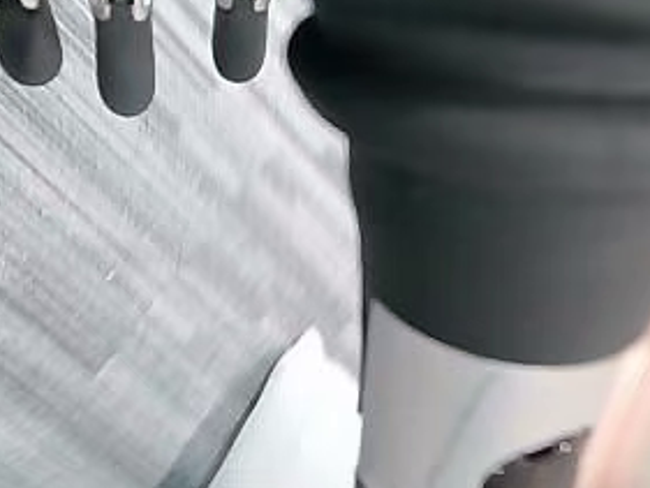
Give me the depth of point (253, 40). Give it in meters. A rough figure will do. Its depth is about 0.17 m.
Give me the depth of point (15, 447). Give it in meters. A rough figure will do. Its depth is about 0.58 m.
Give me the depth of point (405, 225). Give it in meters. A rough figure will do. Its depth is about 0.07 m.
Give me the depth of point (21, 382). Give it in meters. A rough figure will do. Its depth is about 0.59 m.
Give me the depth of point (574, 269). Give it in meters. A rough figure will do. Its depth is about 0.07 m.
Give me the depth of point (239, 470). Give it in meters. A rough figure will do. Its depth is about 0.71 m.
